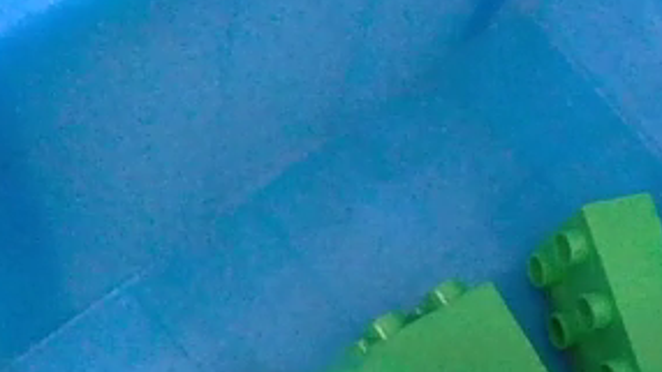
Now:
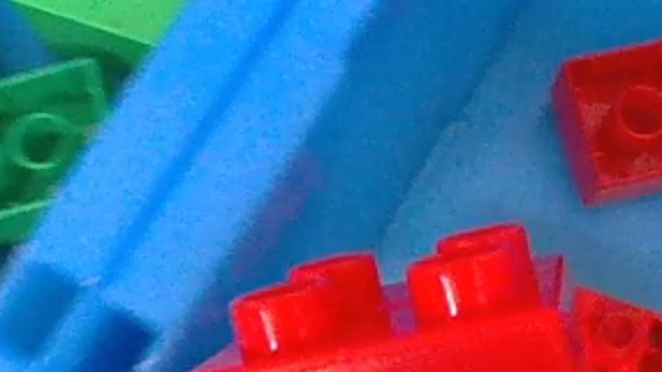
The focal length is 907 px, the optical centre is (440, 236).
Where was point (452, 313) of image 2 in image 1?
moved
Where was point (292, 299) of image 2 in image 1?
moved
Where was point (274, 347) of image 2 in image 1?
moved
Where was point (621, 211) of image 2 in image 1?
out of view
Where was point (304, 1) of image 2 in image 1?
out of view
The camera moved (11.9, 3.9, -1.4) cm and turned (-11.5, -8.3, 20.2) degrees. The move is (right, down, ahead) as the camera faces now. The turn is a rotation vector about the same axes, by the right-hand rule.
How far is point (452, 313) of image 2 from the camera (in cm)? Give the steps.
Same point in image 1: it moved, so can't triangulate
Estimated depth ≈ 7.3 cm
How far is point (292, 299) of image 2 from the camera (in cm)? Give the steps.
Same point in image 1: it moved, so can't triangulate
Estimated depth ≈ 7.5 cm
